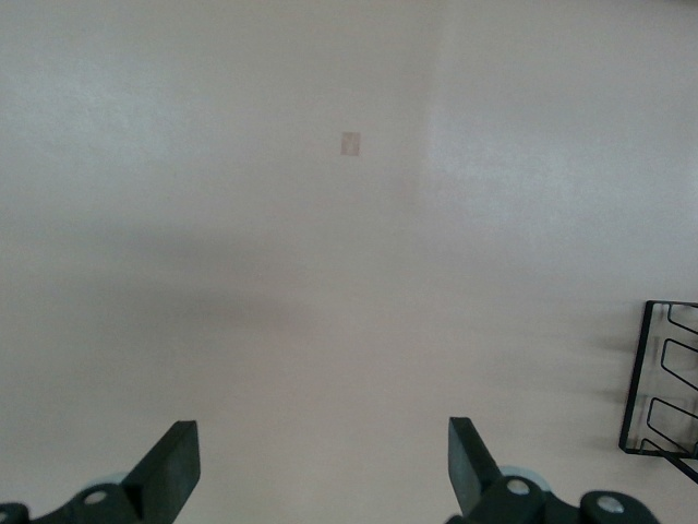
What depth does the camera see the point at (492, 73) at? Measure in cm. Format: JSON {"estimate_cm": 53.7}
Please tell me the depth of the point at (289, 81) as seen from the camera. Measure in cm. Format: JSON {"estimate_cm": 54.0}
what depth is the point at (144, 337) at
Measure in cm. Format: JSON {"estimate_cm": 59.5}
Check whether the distance from the camera to the point at (286, 159) exceeds 40 centimetres. Format: JSON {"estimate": true}
Are the camera and the point at (429, 131) separated by more than 100 centimetres? Format: JSON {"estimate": false}
Estimate the distance from the camera to the point at (586, 274). Measure in cm. Format: JSON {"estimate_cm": 57.8}
What depth does the camera see the point at (309, 203) at? Measure in cm. Format: JSON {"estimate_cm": 56.5}
